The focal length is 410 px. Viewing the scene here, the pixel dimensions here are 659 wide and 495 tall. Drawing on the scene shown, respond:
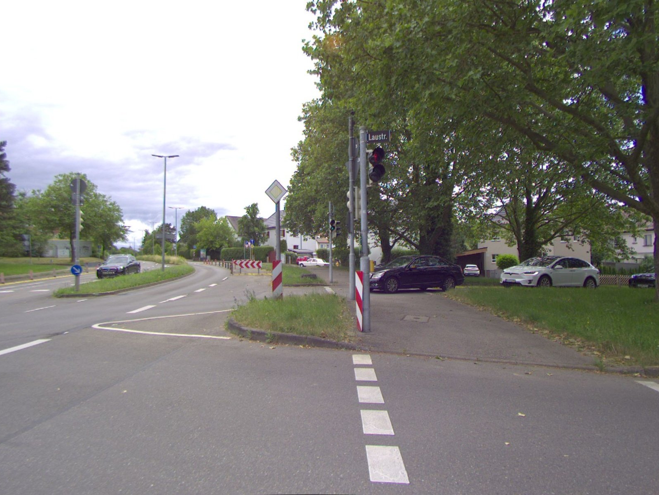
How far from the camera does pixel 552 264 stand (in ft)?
60.7

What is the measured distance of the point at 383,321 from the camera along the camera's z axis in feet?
24.8

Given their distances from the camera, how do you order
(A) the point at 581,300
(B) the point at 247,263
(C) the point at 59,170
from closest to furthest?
1. (A) the point at 581,300
2. (B) the point at 247,263
3. (C) the point at 59,170

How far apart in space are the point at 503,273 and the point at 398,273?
20.7 feet

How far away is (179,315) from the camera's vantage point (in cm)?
911

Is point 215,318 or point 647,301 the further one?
point 647,301

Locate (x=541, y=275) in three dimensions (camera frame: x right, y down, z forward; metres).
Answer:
(9.34, 1.18, 18.29)

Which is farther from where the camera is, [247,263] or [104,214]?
[104,214]

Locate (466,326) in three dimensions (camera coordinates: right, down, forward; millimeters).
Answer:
(2472, 1376, 7450)

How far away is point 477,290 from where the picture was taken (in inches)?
451

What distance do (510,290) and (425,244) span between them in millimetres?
16867

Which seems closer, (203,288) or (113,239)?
(203,288)

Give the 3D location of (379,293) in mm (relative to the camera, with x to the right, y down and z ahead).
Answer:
(1558, 1377, 12708)

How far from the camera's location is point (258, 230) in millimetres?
74450

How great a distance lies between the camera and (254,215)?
73.5 metres

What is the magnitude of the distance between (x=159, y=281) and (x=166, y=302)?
1069cm

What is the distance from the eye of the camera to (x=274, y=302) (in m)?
9.35

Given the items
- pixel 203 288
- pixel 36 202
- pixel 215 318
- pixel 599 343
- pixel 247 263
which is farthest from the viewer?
pixel 36 202

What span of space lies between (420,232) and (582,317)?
20.7 metres

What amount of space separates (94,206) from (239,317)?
65.9 m

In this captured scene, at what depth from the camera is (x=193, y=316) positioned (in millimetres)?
8932

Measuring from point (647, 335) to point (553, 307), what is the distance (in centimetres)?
274

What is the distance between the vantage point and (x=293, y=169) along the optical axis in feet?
113
